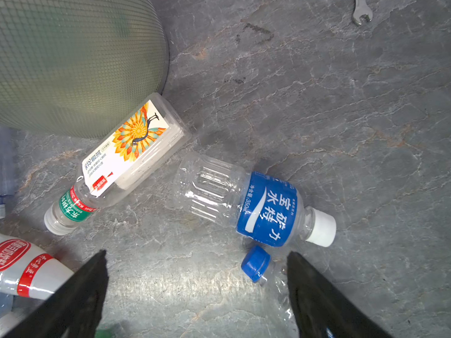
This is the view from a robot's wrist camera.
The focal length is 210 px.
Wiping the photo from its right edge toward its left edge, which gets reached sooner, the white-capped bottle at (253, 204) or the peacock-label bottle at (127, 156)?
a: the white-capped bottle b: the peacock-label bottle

a

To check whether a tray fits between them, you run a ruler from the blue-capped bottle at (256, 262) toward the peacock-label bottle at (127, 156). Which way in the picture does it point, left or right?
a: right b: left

b

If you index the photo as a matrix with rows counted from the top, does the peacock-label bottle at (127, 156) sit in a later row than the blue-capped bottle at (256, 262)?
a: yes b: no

b

